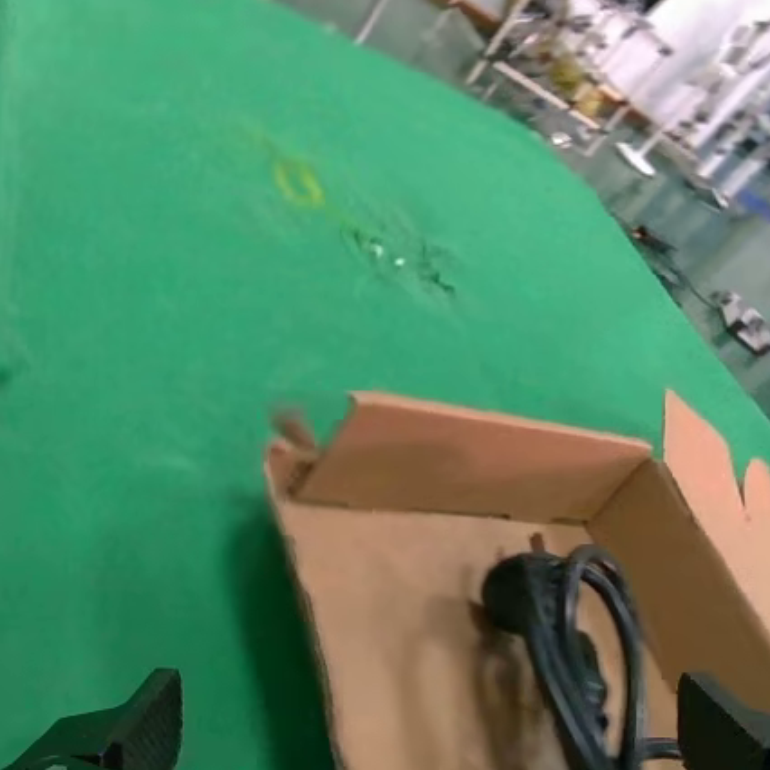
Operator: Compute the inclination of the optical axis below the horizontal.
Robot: ~35°.
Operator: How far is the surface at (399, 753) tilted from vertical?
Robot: ~89°.
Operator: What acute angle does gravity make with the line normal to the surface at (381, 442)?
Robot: ~81°.
